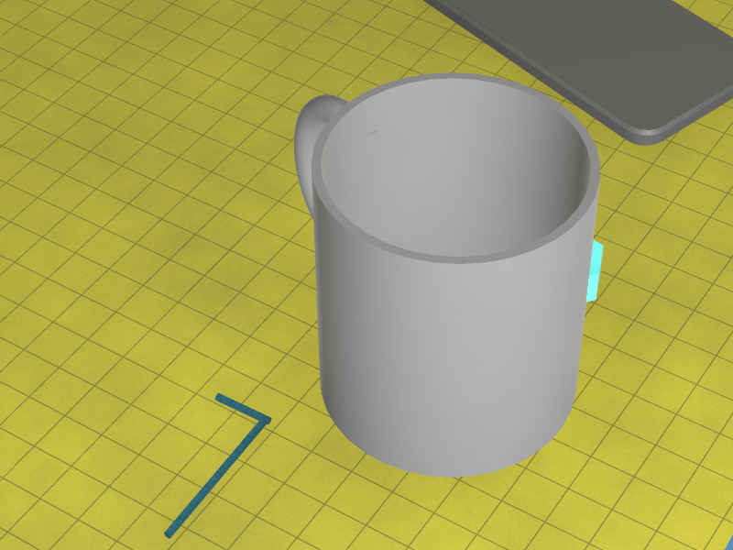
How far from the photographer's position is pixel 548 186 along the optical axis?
22.98 inches

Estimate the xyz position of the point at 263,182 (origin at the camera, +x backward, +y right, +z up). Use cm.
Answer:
(-68.4, -4.0, 3.6)

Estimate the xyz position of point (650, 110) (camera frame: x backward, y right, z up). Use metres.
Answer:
(-0.700, 0.113, 0.065)

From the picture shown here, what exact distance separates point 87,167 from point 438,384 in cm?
20.9

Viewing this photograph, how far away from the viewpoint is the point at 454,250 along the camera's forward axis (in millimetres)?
626

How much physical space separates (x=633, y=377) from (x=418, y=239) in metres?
0.09

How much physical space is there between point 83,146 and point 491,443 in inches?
8.93

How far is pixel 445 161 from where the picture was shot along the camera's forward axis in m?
0.60

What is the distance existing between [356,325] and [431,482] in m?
0.07

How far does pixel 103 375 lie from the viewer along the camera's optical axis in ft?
2.01

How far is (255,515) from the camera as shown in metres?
0.57

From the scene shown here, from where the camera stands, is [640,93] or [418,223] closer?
[418,223]

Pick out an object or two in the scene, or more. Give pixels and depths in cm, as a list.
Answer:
- mug (446, 323): 52.9 cm

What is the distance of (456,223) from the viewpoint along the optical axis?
0.62 m

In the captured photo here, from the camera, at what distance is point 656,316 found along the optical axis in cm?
63.1

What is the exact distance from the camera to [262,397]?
606mm

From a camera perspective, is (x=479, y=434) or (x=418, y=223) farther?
(x=418, y=223)

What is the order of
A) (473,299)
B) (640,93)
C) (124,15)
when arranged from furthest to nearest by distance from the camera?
(124,15)
(640,93)
(473,299)
